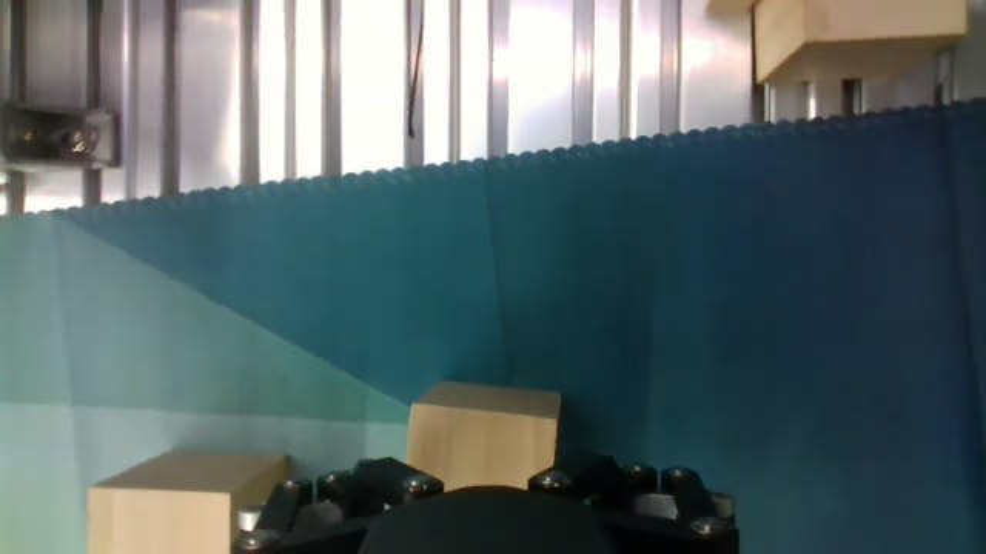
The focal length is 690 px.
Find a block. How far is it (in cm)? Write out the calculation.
Position in the image: (484, 428)
Edges: (408, 432), (555, 447)
Apparent size = √((555 - 408)² + (447 - 432)²) = 148 px
Actual size ≈ 5.7 cm
Distance = focal length × actual size / apparent size = 690 × 5.7 / 148 = 26.6 cm
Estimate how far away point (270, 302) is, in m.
0.334
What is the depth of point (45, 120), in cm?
32.4
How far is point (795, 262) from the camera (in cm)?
31.6
